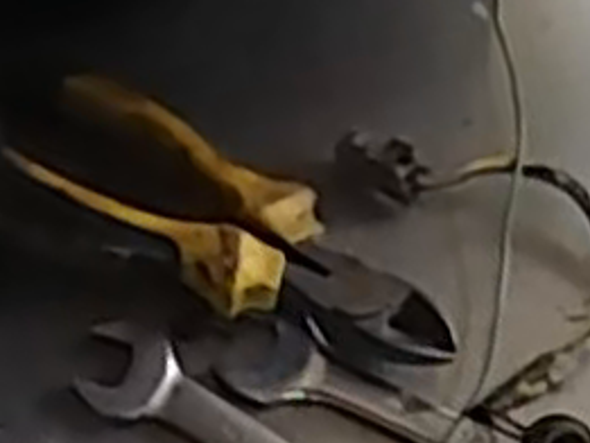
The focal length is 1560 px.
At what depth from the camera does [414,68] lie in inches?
19.58

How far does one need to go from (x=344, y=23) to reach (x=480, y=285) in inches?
4.00

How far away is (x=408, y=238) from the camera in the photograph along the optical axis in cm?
47.0

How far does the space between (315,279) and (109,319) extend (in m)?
0.061

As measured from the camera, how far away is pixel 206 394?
0.435 meters

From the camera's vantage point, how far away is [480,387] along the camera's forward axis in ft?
1.458

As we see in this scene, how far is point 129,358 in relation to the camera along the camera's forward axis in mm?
437

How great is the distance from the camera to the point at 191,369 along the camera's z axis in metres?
0.441

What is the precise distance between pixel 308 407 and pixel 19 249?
0.320 ft

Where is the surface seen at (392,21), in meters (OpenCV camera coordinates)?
(0.031, -0.064, 0.503)

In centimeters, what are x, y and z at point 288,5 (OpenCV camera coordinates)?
(-0.2, -7.0, 50.8)

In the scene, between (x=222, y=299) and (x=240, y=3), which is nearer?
(x=222, y=299)

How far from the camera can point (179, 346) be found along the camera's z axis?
0.443m

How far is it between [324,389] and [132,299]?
6.1 centimetres

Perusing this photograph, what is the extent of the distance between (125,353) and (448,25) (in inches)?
5.96

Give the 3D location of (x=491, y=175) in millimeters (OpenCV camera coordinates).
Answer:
(58, -14, 461)

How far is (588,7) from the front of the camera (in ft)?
1.651

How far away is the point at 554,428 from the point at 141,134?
6.18 inches

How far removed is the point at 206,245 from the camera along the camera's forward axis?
1.428 feet
